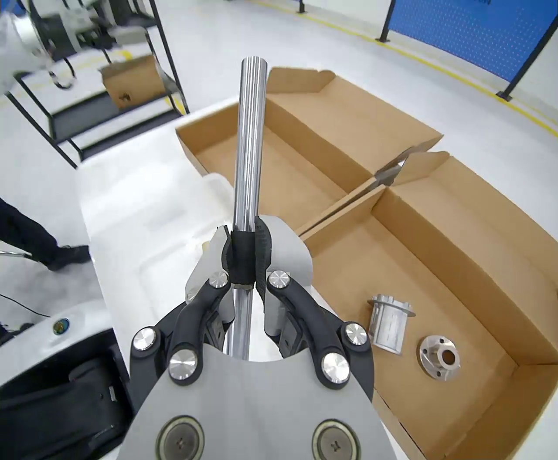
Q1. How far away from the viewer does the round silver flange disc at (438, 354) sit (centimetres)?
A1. 24.5

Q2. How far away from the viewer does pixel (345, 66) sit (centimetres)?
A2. 207.2

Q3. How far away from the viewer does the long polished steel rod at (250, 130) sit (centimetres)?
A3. 12.1

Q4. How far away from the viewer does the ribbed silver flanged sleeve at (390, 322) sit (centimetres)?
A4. 26.1

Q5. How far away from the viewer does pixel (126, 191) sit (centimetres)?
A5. 41.7

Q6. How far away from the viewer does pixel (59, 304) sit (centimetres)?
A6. 86.6

